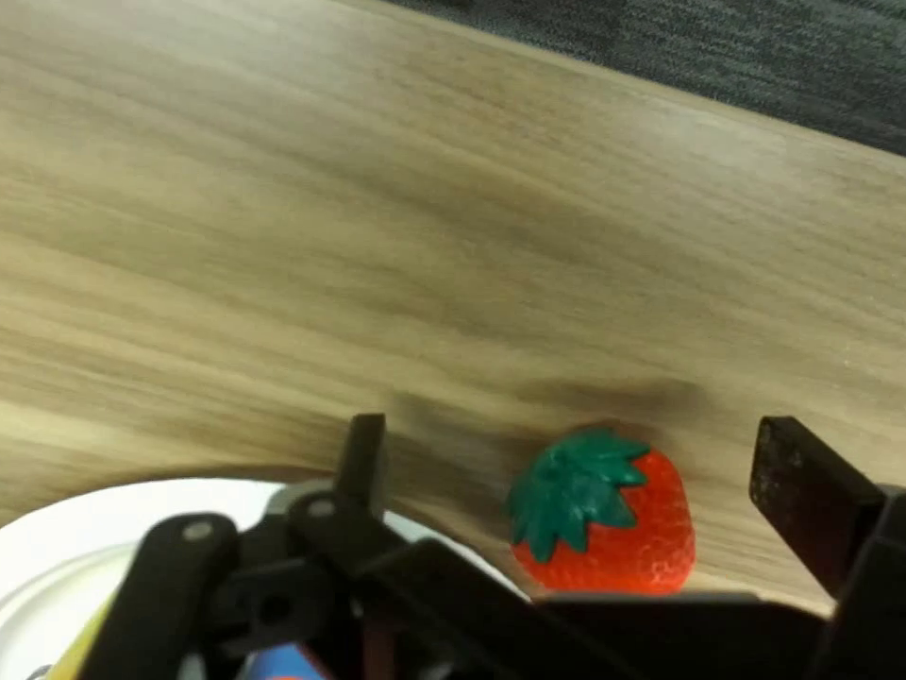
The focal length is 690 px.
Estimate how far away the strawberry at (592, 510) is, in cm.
17.3
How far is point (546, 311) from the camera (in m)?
0.178
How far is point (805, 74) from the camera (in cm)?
120.3
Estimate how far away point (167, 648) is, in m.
0.084
